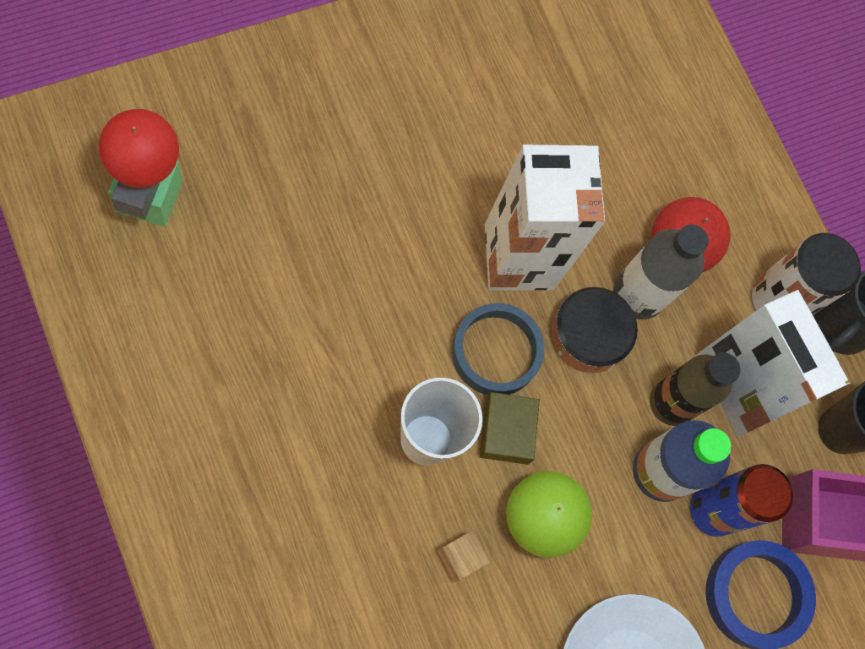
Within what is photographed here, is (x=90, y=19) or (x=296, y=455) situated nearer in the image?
(x=296, y=455)

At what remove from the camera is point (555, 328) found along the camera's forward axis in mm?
1180

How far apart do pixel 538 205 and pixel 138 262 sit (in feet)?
1.38

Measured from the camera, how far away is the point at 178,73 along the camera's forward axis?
123.0cm

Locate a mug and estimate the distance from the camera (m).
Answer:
[845, 321], 1.184 m

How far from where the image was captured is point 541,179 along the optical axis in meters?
1.03

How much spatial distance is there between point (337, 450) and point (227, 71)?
429 mm

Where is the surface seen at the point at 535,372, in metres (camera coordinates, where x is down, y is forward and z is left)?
(0.048, 1.164, -0.105)

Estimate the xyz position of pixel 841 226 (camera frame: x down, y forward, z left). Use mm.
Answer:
(-179, 2096, -746)

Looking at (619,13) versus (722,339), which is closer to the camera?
(722,339)

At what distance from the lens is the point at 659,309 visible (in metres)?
1.19

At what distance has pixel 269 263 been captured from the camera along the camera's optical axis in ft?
3.88

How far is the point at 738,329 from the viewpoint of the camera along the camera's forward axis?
110.6cm

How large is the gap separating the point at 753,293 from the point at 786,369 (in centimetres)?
20.0

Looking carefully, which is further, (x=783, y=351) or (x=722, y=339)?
(x=722, y=339)

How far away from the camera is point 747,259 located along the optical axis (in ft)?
4.12

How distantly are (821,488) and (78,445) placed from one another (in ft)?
3.75

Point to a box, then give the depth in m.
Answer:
[543, 216], 1.020 m

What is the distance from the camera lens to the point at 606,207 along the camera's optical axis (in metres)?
1.25
